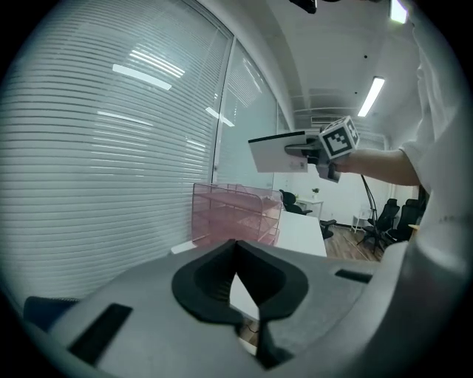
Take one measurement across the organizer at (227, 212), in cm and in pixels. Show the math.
Physical size ≈ 37.2 cm
Opposite edges: (192, 214), (279, 214)
Size in the image = 279 - 192 = 87 px
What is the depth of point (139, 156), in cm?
29.9
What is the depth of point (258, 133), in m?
0.96
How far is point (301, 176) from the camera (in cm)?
313.8
